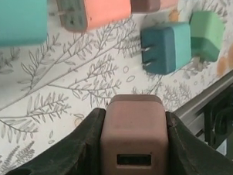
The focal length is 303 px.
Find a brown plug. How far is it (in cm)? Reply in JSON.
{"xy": [133, 170], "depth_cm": 11.3}
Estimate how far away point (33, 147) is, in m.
0.20
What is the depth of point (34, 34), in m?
0.16
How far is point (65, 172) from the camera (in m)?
0.07
